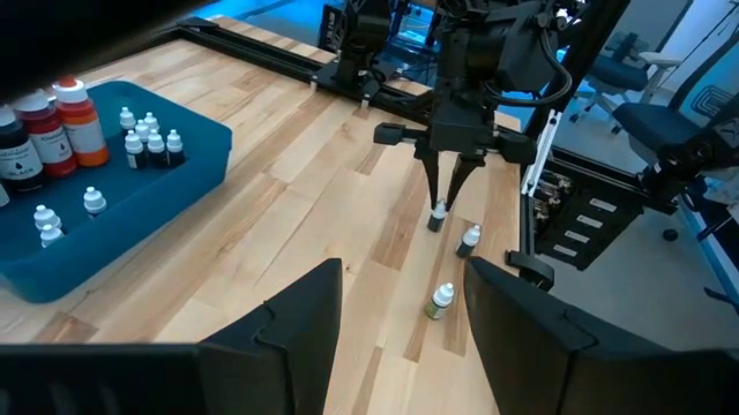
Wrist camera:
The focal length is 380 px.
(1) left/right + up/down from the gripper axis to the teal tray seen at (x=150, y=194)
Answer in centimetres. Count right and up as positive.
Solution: -22.8, -5.4
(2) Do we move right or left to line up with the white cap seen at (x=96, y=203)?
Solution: left
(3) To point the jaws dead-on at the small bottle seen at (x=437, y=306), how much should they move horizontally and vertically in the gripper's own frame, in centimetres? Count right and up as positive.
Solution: +5.5, -16.5
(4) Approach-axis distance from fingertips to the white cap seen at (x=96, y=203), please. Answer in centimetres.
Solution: 24.5
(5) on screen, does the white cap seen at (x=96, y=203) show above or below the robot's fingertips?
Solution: above
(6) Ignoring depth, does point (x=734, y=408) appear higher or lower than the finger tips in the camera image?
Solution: lower
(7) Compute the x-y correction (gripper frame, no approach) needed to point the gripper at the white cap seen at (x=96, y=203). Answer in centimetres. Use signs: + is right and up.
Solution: -28.1, -6.1
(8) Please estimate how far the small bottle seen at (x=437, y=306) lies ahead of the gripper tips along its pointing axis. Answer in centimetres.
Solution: 22.7
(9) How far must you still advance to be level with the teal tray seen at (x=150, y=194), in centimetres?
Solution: 25.1
